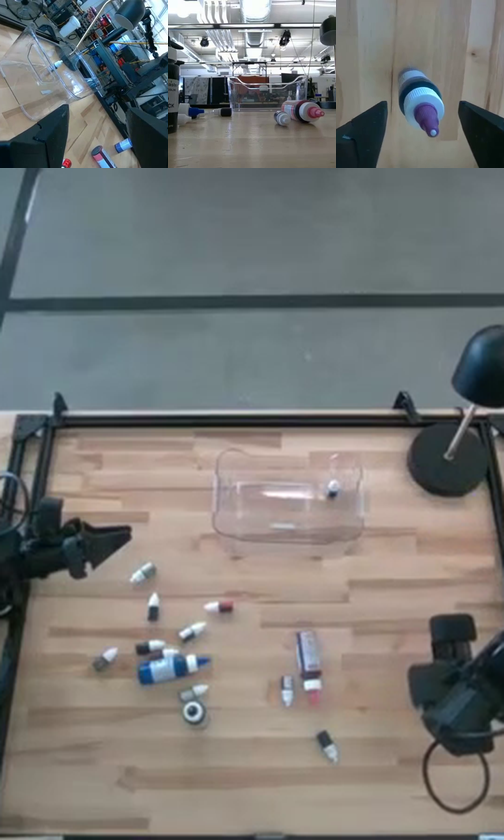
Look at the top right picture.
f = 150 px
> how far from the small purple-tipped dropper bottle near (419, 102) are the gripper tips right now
Close to 1.4 cm.
